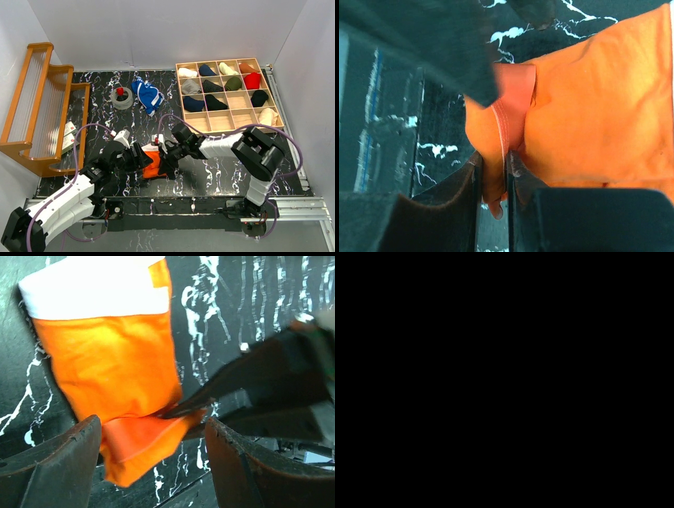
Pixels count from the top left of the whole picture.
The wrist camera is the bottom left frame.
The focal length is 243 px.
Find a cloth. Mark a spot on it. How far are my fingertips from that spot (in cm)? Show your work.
Where the fingertips would meet: at (152, 421), depth ~ 14.9 cm
Cloth: at (107, 362), depth ~ 17.0 cm
Forward = object depth - fingertip depth = 17.0 - 14.9 = 2.1 cm
Right of the fingertips ~ -3.1 cm
Down from the fingertips ~ -3.9 cm
Straight-line distance = sqrt(forward**2 + right**2 + down**2) = sqrt(2.1**2 + (-3.1)**2 + (-3.9)**2) = 5.4 cm
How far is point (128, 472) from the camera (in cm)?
17.5
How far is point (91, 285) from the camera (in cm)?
15.1
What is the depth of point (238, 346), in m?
0.308
